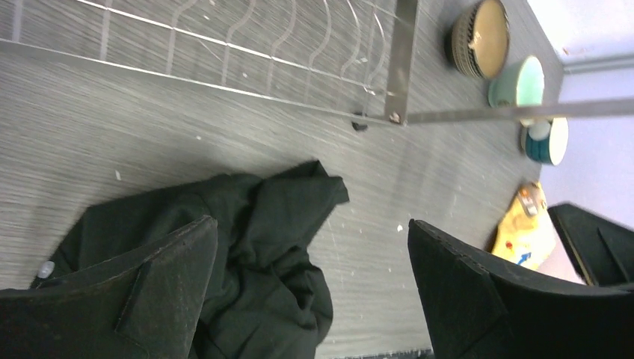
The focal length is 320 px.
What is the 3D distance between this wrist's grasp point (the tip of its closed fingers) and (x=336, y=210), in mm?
244

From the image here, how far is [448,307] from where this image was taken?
10.1 cm

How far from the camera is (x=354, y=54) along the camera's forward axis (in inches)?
14.91

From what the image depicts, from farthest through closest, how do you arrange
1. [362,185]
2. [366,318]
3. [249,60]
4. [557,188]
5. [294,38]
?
1. [557,188]
2. [366,318]
3. [362,185]
4. [294,38]
5. [249,60]

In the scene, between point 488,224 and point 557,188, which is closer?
point 488,224

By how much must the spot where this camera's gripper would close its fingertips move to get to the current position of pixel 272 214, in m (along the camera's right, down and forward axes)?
(-0.035, 0.009, 0.121)

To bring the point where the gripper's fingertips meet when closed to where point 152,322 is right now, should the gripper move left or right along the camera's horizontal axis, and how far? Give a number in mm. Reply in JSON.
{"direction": "left", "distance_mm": 43}

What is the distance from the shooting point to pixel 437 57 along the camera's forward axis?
1.575ft

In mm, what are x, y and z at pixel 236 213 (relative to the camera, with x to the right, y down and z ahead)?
(-62, 24, 248)

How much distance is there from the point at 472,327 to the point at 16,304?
97mm

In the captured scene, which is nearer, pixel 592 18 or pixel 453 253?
pixel 453 253

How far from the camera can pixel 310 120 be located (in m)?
0.35

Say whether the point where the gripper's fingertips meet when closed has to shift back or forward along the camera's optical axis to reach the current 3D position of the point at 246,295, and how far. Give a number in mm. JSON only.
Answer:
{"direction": "forward", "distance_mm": 80}

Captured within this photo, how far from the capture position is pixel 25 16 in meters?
0.20

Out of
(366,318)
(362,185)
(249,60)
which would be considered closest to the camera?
(249,60)

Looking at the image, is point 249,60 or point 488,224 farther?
point 488,224

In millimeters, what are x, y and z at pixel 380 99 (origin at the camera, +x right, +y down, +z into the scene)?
(81, -106, 415)

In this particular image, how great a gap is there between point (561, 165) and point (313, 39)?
0.78 m

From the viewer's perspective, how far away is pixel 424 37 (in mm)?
454

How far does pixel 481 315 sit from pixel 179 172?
253 mm

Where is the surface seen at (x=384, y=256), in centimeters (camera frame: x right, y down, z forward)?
(9.7, 10.7, 46.0)

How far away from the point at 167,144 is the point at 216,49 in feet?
0.30

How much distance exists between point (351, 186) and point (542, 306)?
0.34 metres

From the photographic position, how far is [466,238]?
60.5cm

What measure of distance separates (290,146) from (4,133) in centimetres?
21.9

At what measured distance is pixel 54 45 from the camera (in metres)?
0.21

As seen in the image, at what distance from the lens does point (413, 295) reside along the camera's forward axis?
51.9 centimetres
